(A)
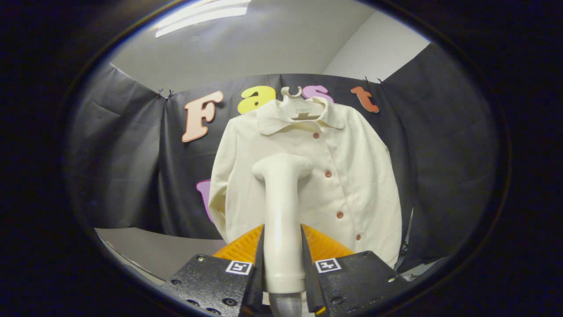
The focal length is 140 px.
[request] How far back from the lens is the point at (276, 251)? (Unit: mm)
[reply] 93
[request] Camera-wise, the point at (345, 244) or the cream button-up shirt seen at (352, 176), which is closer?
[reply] point at (345, 244)
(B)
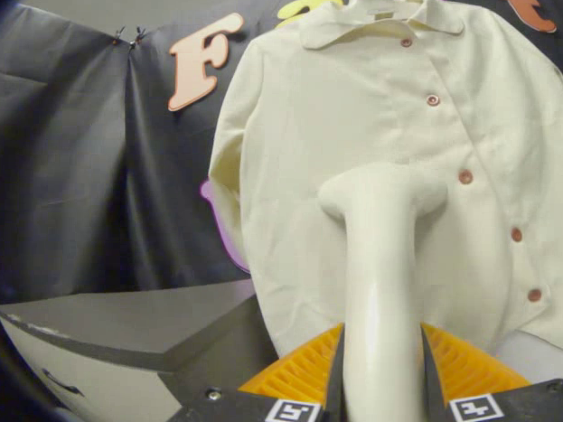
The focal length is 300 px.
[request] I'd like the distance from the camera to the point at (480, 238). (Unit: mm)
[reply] 224
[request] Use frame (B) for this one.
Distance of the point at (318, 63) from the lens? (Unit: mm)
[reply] 302
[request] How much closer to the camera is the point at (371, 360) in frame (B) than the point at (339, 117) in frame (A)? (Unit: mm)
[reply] 246
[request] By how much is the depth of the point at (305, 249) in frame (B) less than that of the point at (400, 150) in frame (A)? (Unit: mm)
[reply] 448
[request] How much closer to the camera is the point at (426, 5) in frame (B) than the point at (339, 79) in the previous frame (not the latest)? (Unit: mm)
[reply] 635
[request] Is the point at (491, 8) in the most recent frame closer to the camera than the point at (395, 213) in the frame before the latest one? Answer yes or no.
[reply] no
